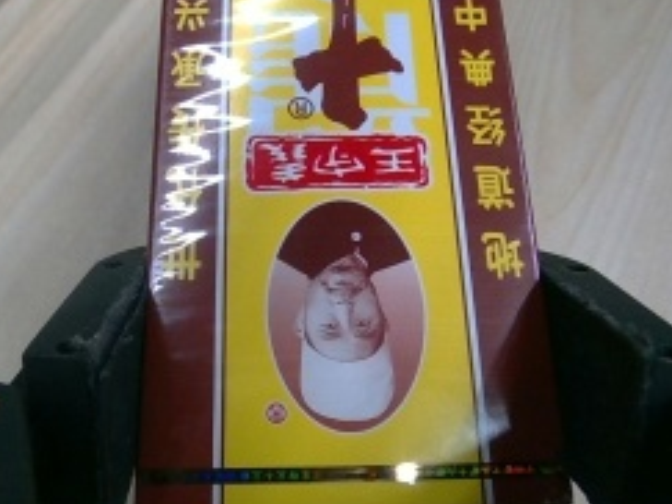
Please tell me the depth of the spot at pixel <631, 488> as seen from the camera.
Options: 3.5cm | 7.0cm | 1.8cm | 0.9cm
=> 7.0cm
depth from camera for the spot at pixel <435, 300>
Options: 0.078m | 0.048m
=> 0.078m
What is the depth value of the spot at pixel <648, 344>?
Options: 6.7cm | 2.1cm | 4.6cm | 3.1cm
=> 6.7cm
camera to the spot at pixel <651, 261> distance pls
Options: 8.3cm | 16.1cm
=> 16.1cm
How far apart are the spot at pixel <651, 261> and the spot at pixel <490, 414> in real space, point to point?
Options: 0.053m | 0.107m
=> 0.107m
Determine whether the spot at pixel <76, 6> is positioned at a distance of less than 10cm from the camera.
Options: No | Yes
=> No
